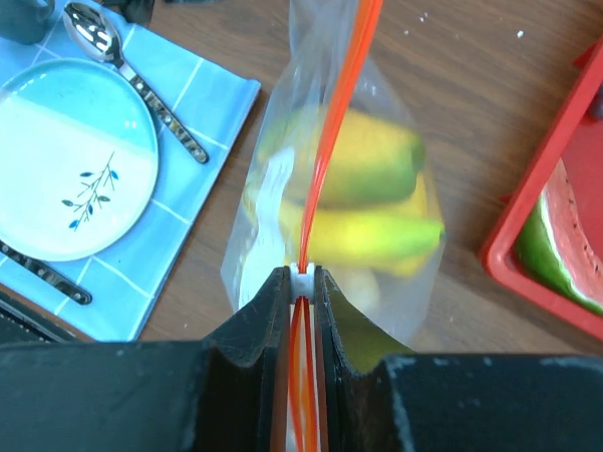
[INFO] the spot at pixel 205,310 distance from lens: 39.3cm.
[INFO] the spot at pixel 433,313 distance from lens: 37.0cm.
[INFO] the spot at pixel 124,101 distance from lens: 40.3cm.
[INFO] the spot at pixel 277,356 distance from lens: 7.2cm.
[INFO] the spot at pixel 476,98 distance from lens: 37.6cm.
